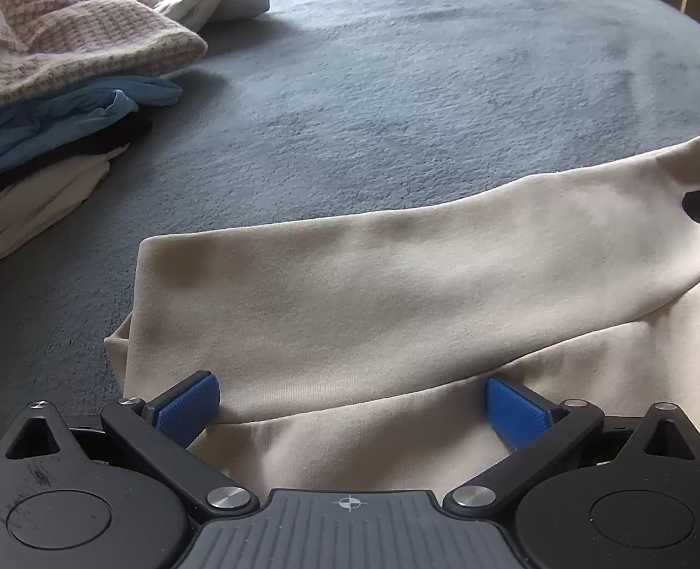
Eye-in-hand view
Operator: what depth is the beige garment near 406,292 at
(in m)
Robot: Around 0.16 m
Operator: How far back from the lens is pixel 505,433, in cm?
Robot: Around 12 cm
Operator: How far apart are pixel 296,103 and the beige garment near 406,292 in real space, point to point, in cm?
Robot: Around 22 cm
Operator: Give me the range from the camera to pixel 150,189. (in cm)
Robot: Around 27 cm
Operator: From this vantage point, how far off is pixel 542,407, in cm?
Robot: Around 10 cm
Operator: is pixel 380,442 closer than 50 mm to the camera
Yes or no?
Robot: No
